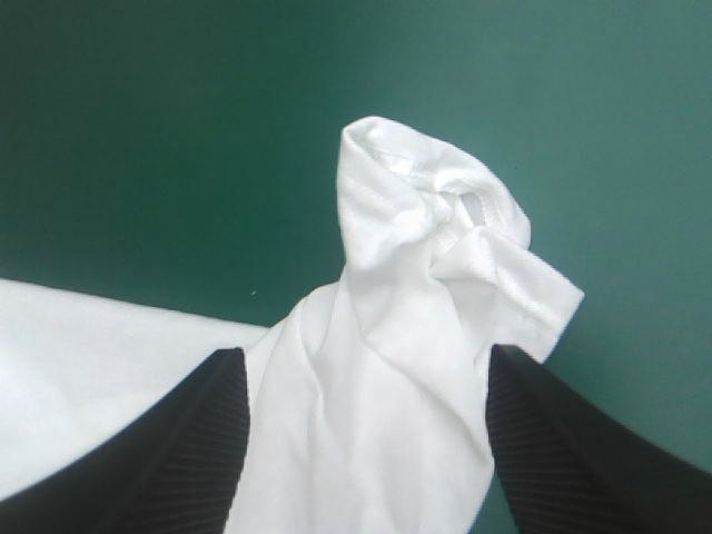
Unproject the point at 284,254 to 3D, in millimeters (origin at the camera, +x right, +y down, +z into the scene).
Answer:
(-31, 6, 243)

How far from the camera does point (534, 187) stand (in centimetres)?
21.7

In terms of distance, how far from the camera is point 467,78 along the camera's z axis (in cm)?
22.5

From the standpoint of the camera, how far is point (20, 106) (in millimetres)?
285

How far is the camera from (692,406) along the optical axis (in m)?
0.201

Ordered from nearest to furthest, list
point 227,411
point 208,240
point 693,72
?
point 227,411 → point 693,72 → point 208,240

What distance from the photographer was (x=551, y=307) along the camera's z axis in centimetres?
21.4

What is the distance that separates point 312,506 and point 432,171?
148 millimetres

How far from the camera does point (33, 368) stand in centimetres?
27.3

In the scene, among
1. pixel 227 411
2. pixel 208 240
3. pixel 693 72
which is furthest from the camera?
pixel 208 240

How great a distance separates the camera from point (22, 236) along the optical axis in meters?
0.281

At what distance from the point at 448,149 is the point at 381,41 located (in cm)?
5.6

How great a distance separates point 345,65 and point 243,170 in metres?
0.065

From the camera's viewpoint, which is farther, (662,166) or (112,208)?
(112,208)

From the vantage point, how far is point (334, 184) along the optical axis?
0.238 metres

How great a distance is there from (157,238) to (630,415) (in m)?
0.213

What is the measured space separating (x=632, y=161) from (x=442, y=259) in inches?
3.14

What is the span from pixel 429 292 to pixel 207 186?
0.372 feet

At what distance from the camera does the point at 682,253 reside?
20.3 cm

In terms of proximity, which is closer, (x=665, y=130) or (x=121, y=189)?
(x=665, y=130)

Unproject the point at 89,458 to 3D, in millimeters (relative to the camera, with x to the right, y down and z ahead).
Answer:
(-37, 31, 78)

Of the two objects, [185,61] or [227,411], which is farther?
[185,61]

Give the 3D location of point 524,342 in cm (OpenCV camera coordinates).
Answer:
(6.6, 3.9, 21.4)
